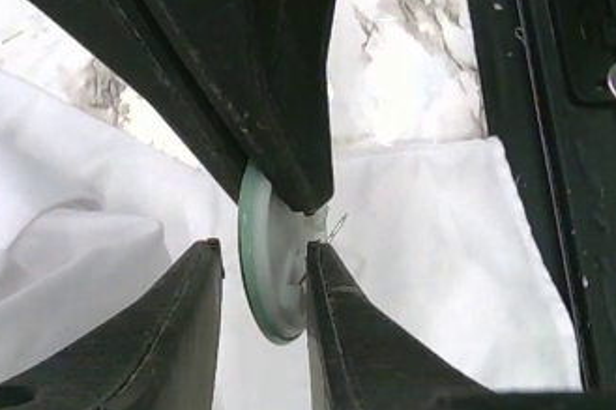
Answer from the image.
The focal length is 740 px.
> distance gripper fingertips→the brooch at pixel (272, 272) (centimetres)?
1.5 centimetres.
